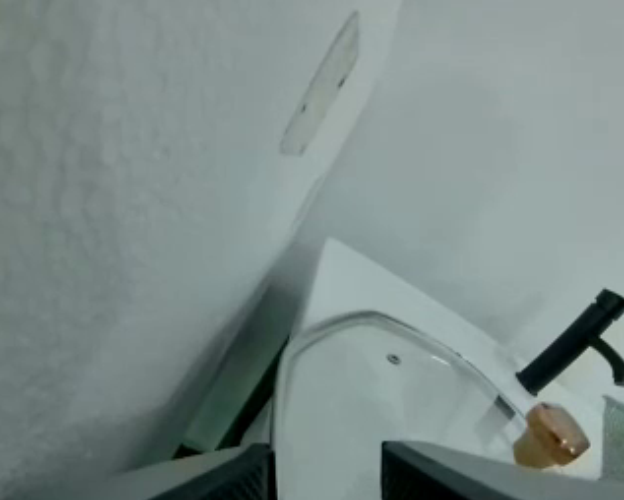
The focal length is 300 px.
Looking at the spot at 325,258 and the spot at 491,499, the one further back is the spot at 325,258.
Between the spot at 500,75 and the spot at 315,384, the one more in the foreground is the spot at 315,384.
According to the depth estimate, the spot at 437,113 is 0.340m from the camera.
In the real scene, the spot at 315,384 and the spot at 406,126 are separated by 0.319m, point to point.
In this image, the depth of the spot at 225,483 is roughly 0.069m.
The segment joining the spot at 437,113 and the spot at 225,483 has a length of 0.402m.
